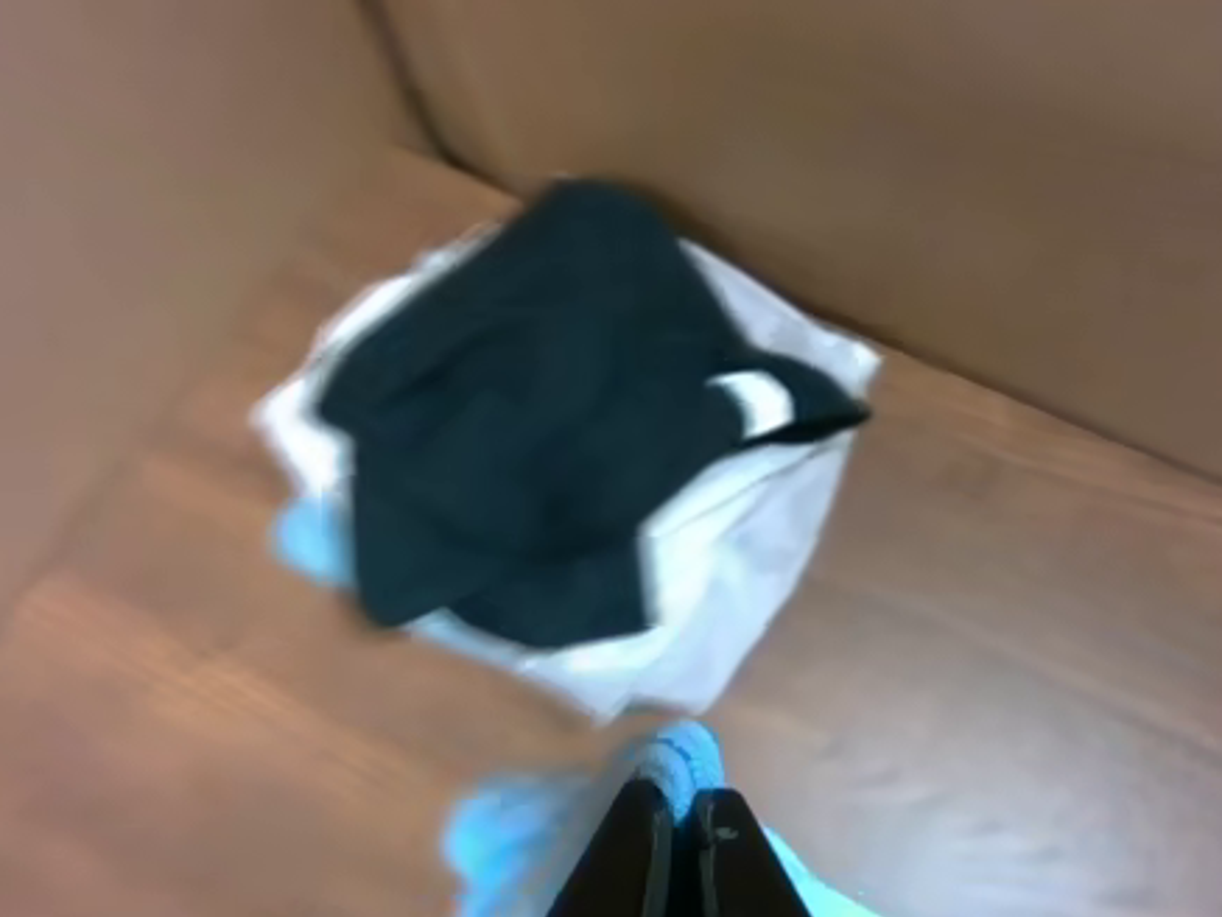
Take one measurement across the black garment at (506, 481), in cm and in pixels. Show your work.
True size: about 23.9 cm
Edges: (369, 615), (706, 287)
Size in the image = sqrt((706 - 369)^2 + (615 - 287)^2) = 470 px
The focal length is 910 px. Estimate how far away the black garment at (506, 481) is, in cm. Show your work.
Depth = focal length * true size / size in the image = 910 * 23.9 / 470 = 46.3 cm
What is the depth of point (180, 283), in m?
0.560
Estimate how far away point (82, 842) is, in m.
0.489
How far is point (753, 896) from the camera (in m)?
0.068
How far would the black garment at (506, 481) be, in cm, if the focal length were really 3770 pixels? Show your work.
Depth = focal length * true size / size in the image = 3770 * 23.9 / 470 = 191.7 cm
